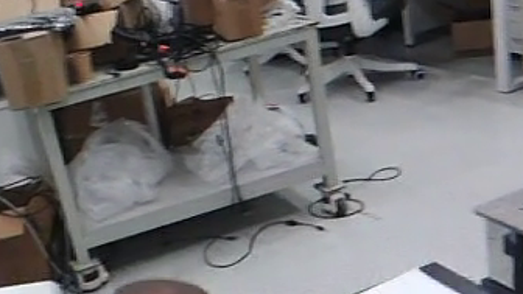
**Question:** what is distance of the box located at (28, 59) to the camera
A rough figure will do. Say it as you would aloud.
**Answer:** Two hundred seventeen centimetres.

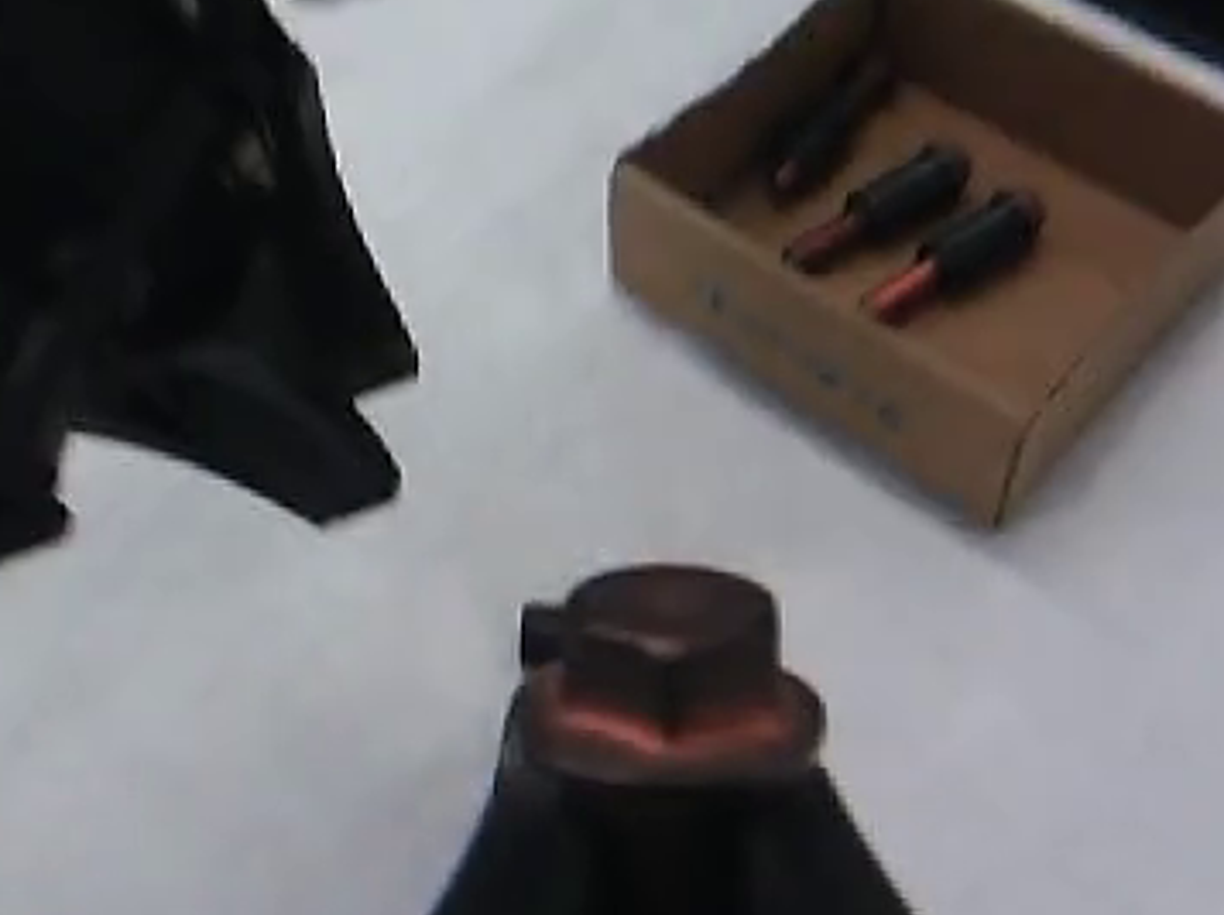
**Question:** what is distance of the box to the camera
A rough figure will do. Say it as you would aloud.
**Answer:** Forty-three centimetres.

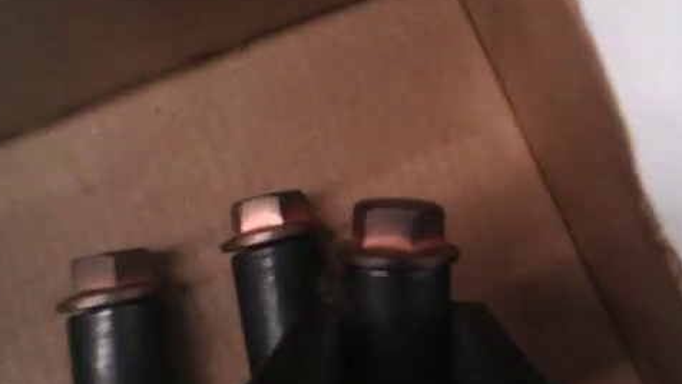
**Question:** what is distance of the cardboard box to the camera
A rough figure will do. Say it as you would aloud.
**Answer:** Sixteen centimetres.

